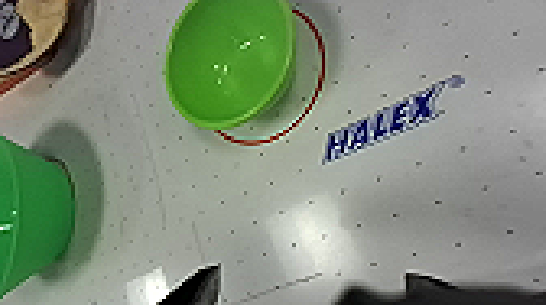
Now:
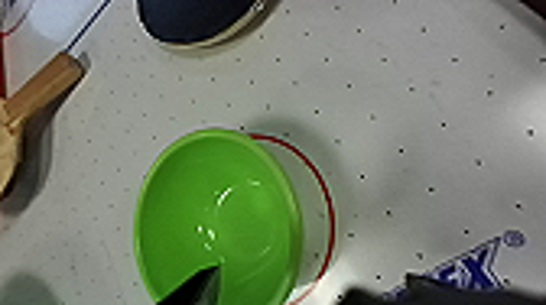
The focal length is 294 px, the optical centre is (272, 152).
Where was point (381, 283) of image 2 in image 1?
[351, 117]
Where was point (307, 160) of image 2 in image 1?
[311, 24]
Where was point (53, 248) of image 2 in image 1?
[89, 101]
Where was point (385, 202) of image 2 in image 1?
[367, 58]
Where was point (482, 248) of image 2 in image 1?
[430, 89]
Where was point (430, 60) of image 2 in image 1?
out of view
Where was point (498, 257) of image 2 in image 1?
[442, 94]
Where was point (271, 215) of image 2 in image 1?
[275, 66]
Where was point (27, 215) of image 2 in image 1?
[68, 75]
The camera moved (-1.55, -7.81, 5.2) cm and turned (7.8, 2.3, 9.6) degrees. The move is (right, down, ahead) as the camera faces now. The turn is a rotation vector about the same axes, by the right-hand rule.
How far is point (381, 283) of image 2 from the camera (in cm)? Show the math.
Same point in image 1: (351, 117)
Lens distortion: small
With the camera's turn undone = (351, 117) rotated by (-7.8, -2.3, -9.6) degrees = (334, 146)
Disparity in y = 146 − 283 = -137 px
Pixels from centre = 146 − 152 = -6 px
Depth = (focal length × move down − pixels from centre × move ahead) / disparity = (294 × (-7.81) − (-6) × 5.2) / (-137) = (-2296.14 − (-31.2)) / (-137) = -2264.94 / (-137) = 16.5 cm
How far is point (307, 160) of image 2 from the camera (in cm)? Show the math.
Same point in image 1: (311, 24)
Lens distortion: small
With the camera's turn undone = (311, 24) rotated by (-7.8, -2.3, -9.6) degrees = (280, 66)
Disparity in y = 66 − 160 = -94 px
Pixels from centre = 66 − 152 = -86 px
Depth = (focal length × move down − pixels from centre × move ahead) / disparity = (294 × (-7.81) − (-86) × 5.2) / (-94) = (-2296.14 − (-447.2)) / (-94) = -1848.94 / (-94) = 19.7 cm
